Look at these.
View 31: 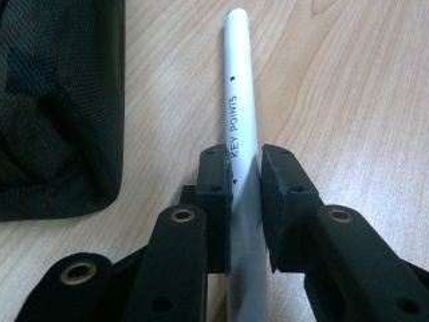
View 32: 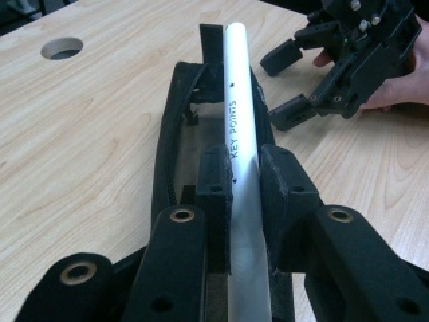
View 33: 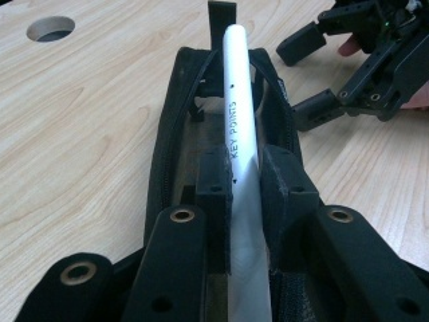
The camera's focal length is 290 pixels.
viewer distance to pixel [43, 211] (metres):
0.19
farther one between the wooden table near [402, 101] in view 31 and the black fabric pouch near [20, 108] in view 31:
wooden table
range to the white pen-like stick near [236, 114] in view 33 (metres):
0.13
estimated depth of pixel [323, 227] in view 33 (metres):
0.07
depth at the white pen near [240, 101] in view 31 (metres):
0.11
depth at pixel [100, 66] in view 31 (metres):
0.08
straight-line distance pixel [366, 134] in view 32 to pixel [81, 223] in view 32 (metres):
0.25
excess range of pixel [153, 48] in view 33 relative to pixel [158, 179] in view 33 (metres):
0.18
